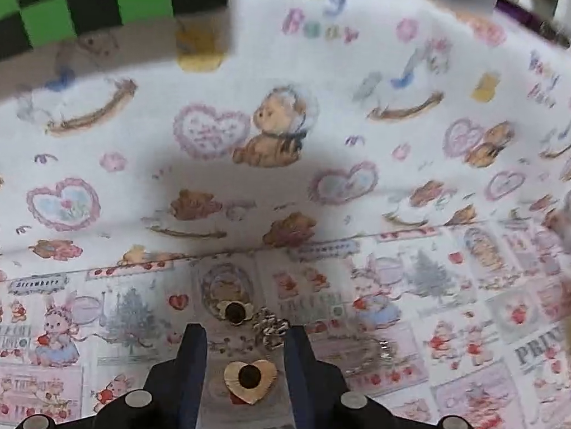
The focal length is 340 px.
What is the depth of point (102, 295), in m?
0.179
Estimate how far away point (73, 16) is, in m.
0.065
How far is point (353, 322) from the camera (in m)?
0.169
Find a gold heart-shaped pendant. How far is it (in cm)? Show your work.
Pixel: (248, 381)
Endpoints: (228, 364), (269, 389)
Size in the image = √((269 - 228)² + (389 - 364)²) = 48 px
True size ≈ 2.3 cm
Distance from the camera = focal length × true size / size in the image = 340 × 2.3 / 48 = 16.3 cm
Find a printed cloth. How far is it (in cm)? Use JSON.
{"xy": [344, 153], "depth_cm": 14.5}
